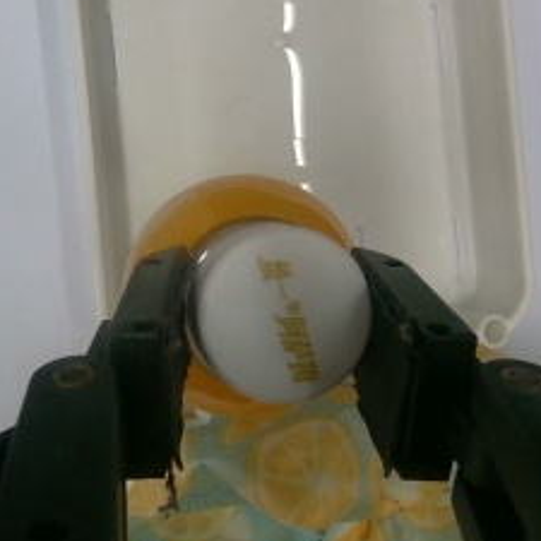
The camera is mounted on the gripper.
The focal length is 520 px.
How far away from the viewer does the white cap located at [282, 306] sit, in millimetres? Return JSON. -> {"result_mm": 91}
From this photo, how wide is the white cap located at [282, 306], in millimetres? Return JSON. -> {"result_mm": 32}
